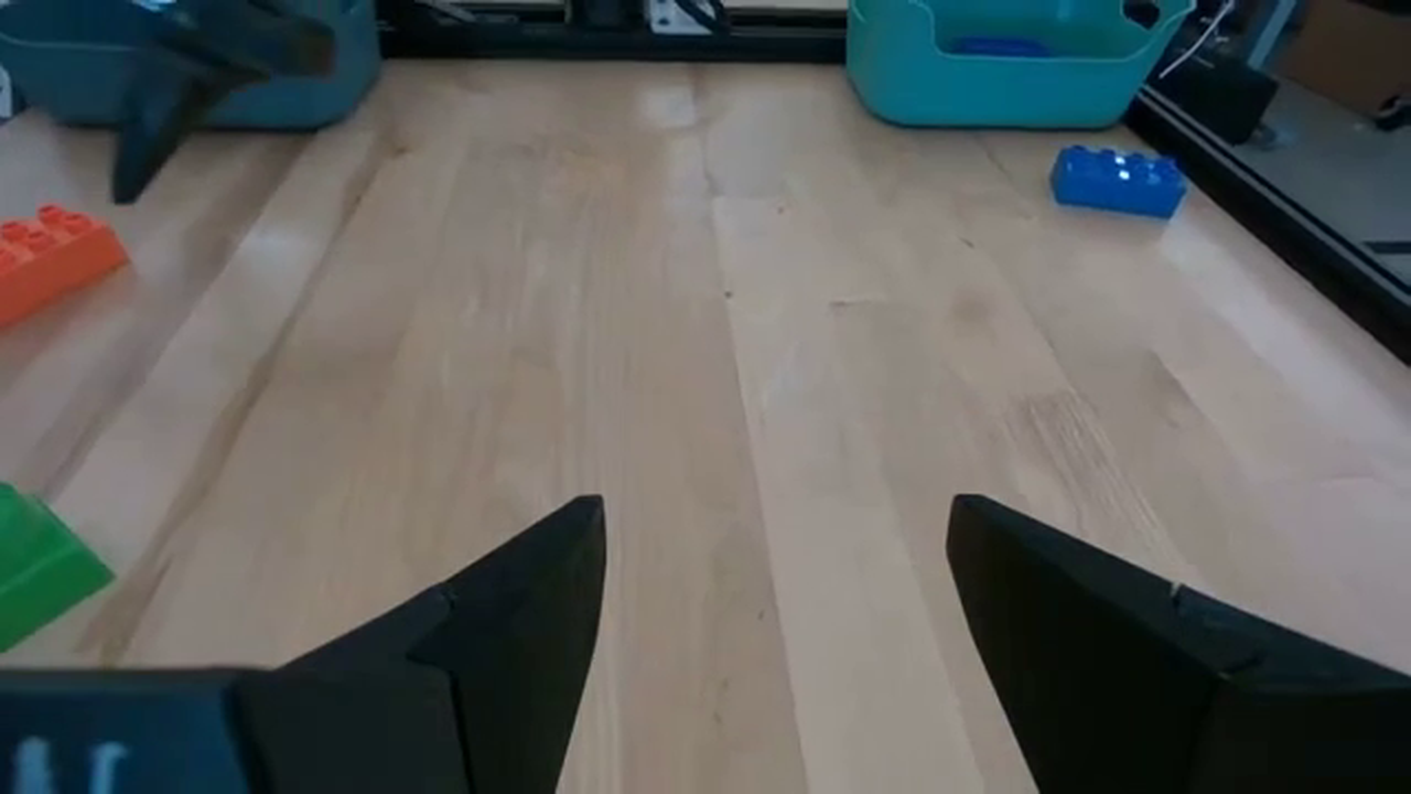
Is the blue block near [1118, 177] narrow enough for the jaws at an opening of 84 mm? True or false?
Answer: true
Does the blue block near [1118, 177] need moving right or left to be centred horizontally in the frame?
Answer: left
